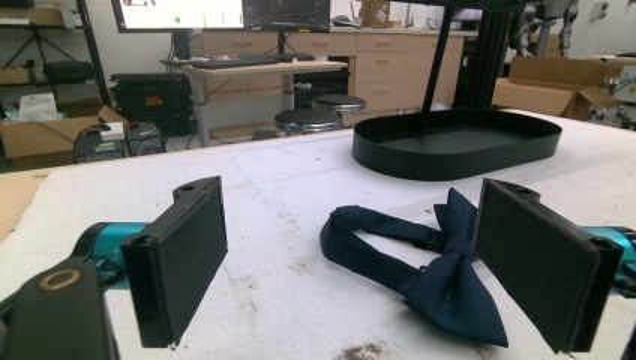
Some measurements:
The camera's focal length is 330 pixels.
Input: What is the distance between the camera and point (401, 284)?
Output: It's roughly 7.2 inches from the lens.
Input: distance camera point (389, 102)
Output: Approximately 119.0 inches.
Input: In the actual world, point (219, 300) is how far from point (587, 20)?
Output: Estimated: 181.6 inches.
